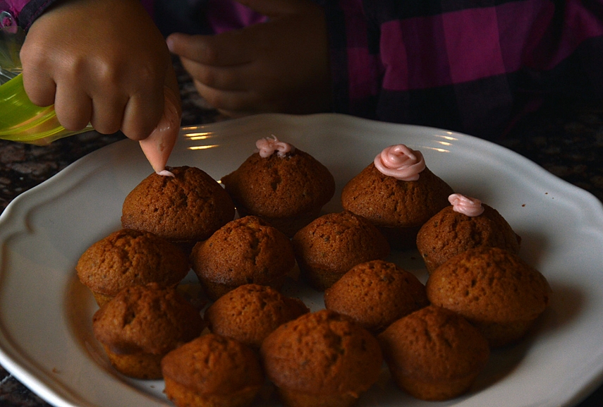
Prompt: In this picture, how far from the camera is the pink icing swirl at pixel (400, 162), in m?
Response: That's 0.472m.

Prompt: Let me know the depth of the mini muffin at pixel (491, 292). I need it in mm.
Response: 400mm, roughly.

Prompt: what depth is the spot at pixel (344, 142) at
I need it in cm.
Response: 54.1cm, roughly.

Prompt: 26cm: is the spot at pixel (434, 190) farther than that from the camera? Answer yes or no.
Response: Yes

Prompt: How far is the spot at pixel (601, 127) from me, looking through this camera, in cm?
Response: That's 58.5cm.

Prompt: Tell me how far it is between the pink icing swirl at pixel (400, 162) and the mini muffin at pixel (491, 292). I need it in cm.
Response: Straight line: 9.6cm.

